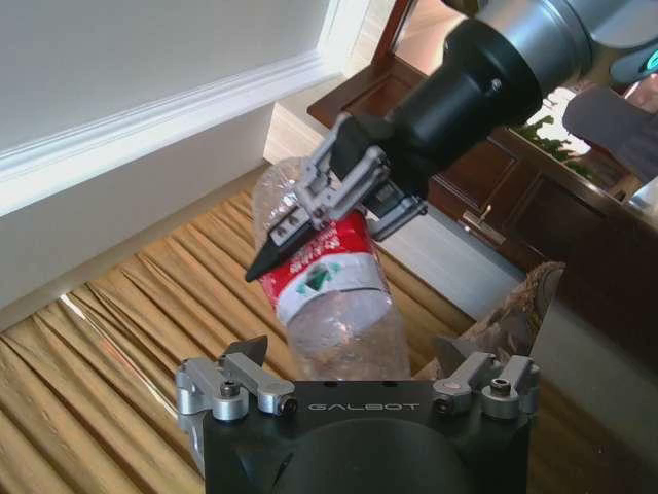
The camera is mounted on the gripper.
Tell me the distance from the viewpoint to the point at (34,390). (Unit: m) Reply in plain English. Roughly 1.85 m from the viewpoint.
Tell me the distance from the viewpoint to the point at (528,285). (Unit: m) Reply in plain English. Roughly 1.18 m from the viewpoint.
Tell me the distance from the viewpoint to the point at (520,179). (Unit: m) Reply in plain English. Roughly 2.23 m from the viewpoint.
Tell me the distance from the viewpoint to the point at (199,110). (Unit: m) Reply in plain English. Roughly 2.12 m from the viewpoint.
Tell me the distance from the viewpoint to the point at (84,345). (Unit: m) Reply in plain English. Roughly 2.02 m from the viewpoint.
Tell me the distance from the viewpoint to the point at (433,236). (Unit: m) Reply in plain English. Roughly 2.22 m from the viewpoint.
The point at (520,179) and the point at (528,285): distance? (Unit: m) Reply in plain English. Around 1.25 m, point to point.
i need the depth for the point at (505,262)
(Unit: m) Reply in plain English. I'd estimate 2.03 m.
